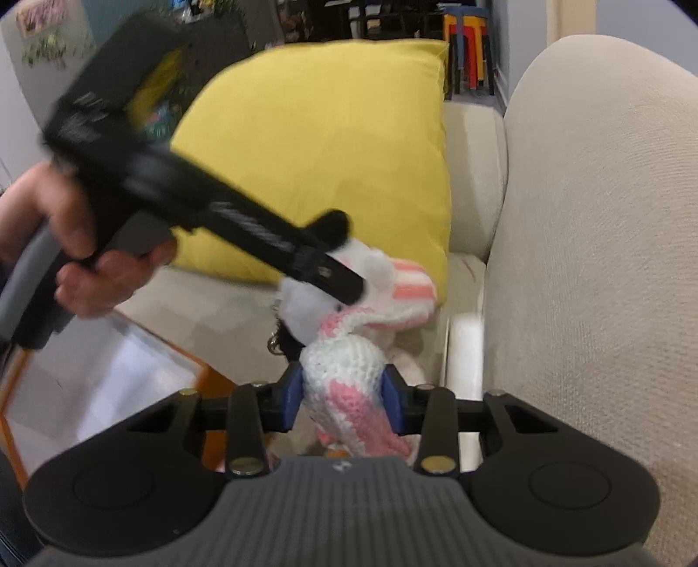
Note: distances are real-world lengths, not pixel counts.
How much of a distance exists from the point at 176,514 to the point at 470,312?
0.994ft

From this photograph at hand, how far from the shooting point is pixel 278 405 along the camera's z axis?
94 mm

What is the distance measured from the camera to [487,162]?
1.114 ft

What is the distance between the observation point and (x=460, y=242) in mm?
352

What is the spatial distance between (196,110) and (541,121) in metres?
0.462

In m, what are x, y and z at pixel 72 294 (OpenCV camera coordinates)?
(-0.144, -0.001, 0.121)

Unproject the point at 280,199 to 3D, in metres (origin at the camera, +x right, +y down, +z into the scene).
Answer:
(-0.070, -0.093, 0.296)

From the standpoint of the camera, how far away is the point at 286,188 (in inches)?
11.57

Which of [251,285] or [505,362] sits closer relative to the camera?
[505,362]

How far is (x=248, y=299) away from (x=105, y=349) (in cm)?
22.4

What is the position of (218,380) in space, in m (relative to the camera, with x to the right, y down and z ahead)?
(-0.081, 0.050, 0.179)

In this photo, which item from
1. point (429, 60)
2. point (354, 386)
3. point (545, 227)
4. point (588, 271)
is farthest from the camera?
point (429, 60)

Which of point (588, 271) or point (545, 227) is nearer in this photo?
point (588, 271)

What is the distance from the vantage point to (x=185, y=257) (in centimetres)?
37.9

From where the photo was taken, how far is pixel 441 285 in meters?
0.267

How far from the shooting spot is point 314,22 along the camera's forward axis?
2.629m

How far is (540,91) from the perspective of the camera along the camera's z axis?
0.886ft

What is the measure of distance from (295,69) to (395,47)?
12.8cm

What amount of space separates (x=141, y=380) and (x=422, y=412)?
0.344m

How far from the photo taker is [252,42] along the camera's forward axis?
2.167 m

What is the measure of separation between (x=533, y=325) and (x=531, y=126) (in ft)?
0.750

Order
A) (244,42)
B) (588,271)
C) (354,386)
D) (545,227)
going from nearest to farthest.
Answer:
(354,386) → (588,271) → (545,227) → (244,42)

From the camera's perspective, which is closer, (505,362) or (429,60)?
(505,362)
